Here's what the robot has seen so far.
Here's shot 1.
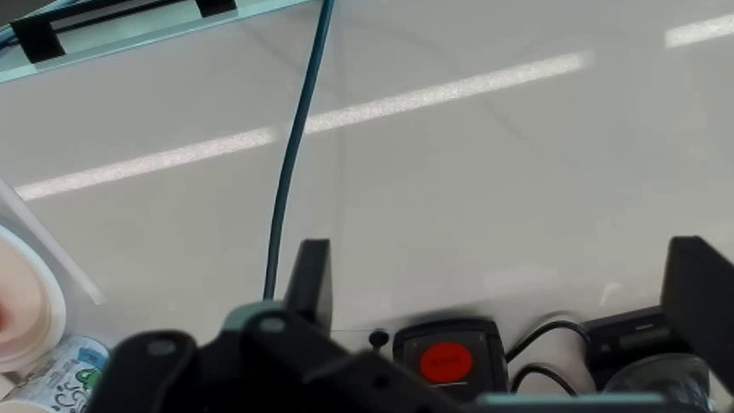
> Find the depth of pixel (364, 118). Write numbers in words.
fifty-five centimetres
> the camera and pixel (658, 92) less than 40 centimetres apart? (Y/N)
N
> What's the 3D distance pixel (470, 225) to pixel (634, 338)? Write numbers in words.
twenty-three centimetres
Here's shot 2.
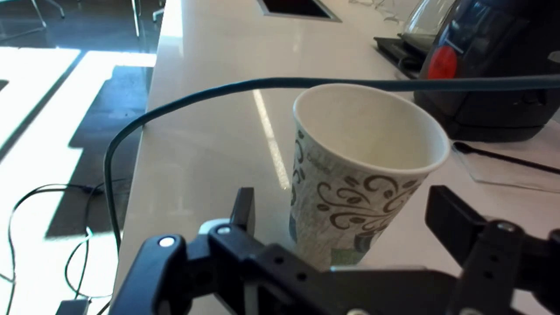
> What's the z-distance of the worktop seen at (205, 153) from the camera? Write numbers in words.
thirty-two centimetres
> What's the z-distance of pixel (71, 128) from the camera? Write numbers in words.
one hundred sixty-seven centimetres
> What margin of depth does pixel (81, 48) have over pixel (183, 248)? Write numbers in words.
two hundred thirty-two centimetres
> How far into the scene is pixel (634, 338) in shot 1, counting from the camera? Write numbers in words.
sixty-six centimetres
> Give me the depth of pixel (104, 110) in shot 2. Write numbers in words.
one hundred eighty-five centimetres
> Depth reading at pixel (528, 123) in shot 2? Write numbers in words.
forty centimetres
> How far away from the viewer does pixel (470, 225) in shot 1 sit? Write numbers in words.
sixty-two centimetres
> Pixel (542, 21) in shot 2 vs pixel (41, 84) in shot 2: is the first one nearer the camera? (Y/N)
Y
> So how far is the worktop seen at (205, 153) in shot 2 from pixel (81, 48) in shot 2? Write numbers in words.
two hundred sixty-nine centimetres
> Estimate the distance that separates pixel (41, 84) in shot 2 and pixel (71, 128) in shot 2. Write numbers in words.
fifty-seven centimetres
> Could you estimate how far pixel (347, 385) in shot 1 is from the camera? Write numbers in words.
nine centimetres
